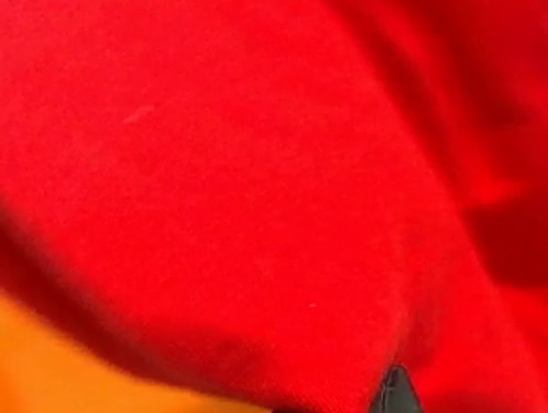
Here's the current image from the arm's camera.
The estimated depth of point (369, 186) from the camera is 6.0 in.
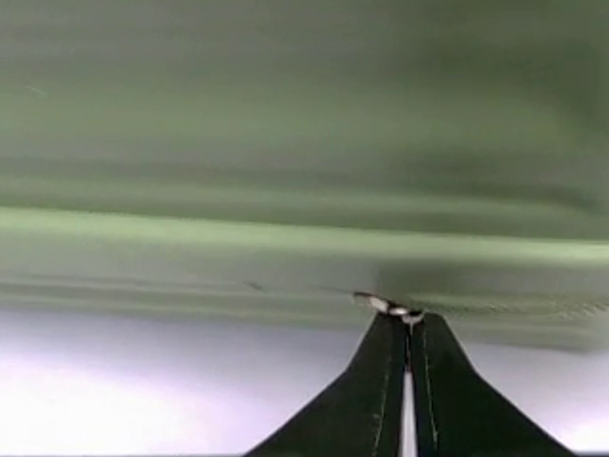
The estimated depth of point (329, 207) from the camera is 4.4 in.
